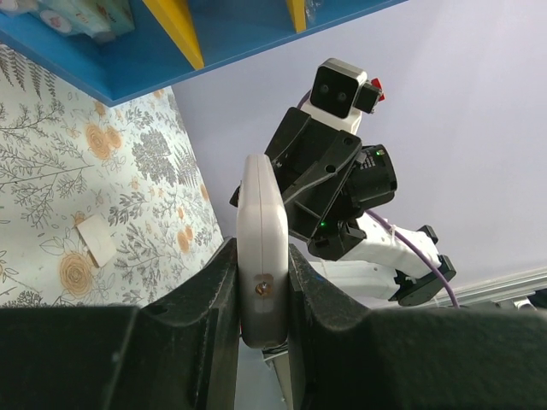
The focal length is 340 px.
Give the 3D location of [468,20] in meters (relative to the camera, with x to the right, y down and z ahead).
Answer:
(0.435, -0.405, 0.713)

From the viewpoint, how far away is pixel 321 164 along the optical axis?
0.884 feet

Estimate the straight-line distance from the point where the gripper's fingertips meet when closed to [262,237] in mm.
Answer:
45

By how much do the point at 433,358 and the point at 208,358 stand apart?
5.2 cm

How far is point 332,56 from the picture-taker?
0.751 m

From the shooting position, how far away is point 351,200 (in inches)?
14.86

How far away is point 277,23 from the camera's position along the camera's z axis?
0.407 meters

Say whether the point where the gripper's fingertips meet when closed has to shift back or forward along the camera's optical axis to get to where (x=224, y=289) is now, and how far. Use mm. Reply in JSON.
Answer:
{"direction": "back", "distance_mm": 57}

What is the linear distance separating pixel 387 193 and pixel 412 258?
0.175 m

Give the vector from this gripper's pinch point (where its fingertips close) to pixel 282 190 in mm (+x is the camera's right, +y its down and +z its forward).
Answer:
(15, -34, 149)

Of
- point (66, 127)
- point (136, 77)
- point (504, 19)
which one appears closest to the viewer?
point (66, 127)

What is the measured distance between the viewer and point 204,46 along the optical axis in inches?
16.74

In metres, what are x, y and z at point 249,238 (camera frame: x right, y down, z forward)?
(-0.005, 0.010, 0.106)

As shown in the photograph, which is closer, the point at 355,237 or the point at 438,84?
the point at 355,237

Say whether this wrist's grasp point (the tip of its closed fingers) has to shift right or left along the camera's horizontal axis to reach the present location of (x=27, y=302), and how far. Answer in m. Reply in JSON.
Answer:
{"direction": "left", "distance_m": 0.176}

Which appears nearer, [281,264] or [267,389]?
[281,264]

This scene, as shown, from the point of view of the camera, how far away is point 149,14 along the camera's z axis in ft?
1.431

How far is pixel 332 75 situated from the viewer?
295 mm

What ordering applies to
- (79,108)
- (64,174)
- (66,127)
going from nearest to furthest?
(64,174) → (66,127) → (79,108)

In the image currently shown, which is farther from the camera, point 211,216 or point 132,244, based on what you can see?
point 211,216

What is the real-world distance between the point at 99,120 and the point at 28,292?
241 millimetres

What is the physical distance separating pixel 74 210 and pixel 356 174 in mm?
288

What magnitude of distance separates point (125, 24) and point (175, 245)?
0.313 m

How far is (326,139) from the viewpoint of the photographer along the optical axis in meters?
0.297

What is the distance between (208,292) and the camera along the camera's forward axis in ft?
0.287

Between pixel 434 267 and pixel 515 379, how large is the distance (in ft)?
1.746

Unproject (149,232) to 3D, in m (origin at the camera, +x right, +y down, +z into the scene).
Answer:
(-0.160, 0.034, 0.457)
